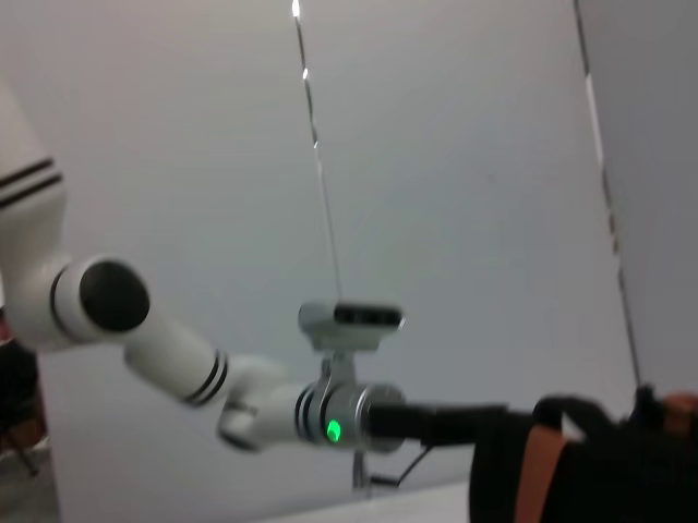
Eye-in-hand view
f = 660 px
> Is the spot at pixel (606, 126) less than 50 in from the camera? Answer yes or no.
yes
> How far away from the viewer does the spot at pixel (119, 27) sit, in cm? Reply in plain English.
The camera is separated from the spot at pixel (119, 27) by 87.6 cm.
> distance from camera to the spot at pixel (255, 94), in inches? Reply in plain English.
Measured from the camera, the spot at pixel (255, 94) is 35.3 in away.
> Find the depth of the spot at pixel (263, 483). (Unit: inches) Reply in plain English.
The spot at pixel (263, 483) sits 34.1 in from the camera.
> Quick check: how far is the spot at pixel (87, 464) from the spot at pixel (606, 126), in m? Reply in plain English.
The distance from the spot at pixel (87, 464) to the spot at pixel (606, 126) is 0.828 m.
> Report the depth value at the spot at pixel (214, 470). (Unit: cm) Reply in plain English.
The range from the camera to the spot at pixel (214, 470) is 85.8 cm.
